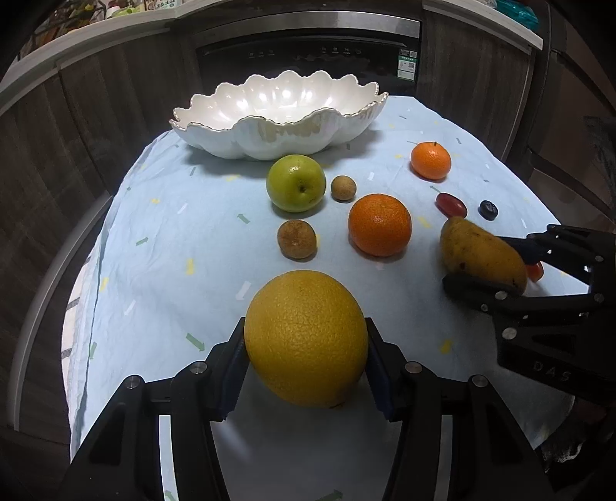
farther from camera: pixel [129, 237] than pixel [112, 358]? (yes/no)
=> yes
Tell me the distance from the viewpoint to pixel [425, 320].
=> roughly 0.130 meters
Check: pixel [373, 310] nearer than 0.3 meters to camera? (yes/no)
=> yes
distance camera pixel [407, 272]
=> roughly 0.153 meters
